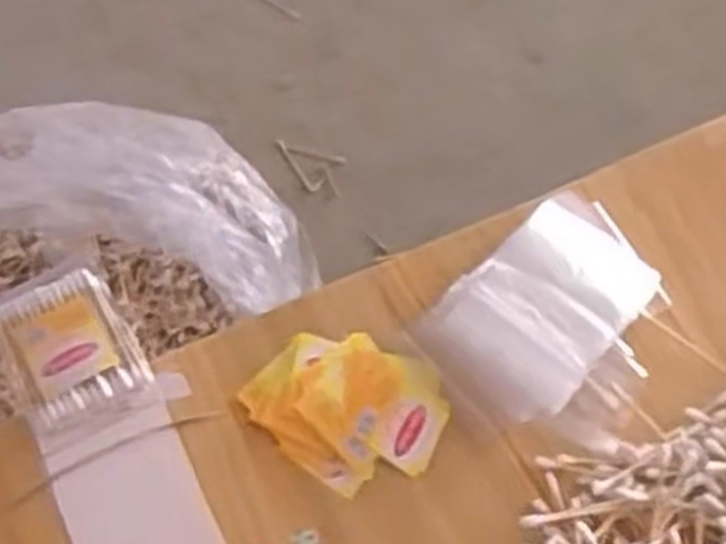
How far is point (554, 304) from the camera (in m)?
0.502
